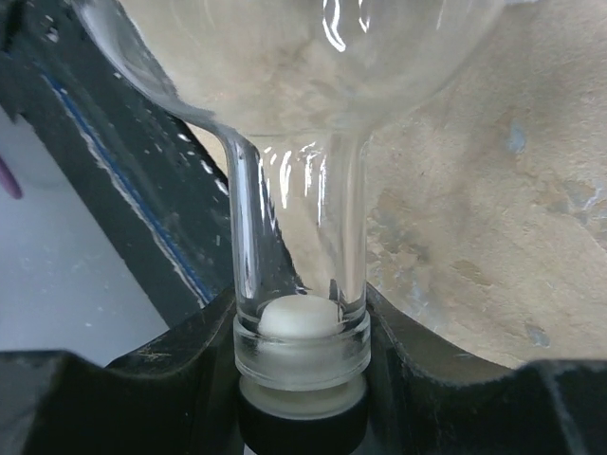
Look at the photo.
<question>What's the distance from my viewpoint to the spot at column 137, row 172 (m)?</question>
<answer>0.242</answer>
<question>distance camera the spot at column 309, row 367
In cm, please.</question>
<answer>9.2</answer>
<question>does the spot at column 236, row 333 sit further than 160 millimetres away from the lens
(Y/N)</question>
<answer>N</answer>
